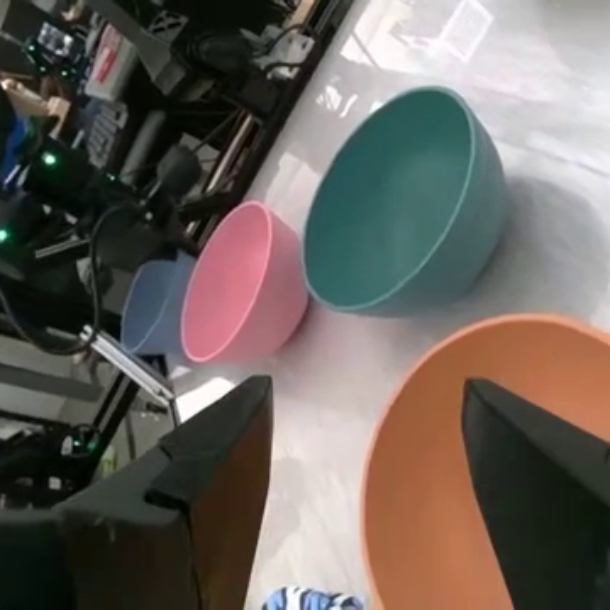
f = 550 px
1. lateral/vertical alignment correction for the orange bowl at 434,507
Right by 0.051m, then down by 0.134m
